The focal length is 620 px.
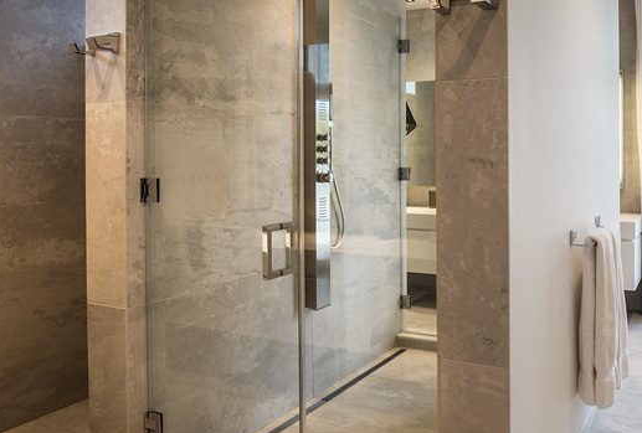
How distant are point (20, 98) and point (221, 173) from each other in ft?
5.05

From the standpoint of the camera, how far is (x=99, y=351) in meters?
2.44

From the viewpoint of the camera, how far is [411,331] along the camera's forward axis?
6.00 feet

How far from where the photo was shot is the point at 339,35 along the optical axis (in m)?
2.01

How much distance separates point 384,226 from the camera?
190cm

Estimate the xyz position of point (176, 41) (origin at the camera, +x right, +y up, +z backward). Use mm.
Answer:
(-491, 620, -2394)

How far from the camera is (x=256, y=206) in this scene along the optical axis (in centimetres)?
224

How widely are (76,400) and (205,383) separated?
1.50 m

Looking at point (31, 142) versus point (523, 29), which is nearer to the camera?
point (523, 29)

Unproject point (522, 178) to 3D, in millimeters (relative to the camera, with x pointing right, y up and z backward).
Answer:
(549, 106, -1636)

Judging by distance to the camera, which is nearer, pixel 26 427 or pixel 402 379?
pixel 402 379

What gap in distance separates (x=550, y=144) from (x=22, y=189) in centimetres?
260

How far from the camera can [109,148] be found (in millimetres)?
2392

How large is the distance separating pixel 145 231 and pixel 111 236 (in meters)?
0.11

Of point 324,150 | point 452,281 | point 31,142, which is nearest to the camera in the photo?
point 452,281

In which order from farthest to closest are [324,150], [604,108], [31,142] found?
[31,142]
[604,108]
[324,150]

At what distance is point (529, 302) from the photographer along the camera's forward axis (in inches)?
67.3

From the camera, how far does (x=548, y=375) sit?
1.91m

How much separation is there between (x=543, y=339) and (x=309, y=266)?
792 mm

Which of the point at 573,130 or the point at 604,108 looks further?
the point at 604,108

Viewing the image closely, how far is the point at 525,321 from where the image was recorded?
65.7 inches

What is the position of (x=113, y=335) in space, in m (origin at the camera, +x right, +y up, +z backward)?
(-0.72, -0.43, -2.39)

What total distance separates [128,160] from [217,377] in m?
0.84
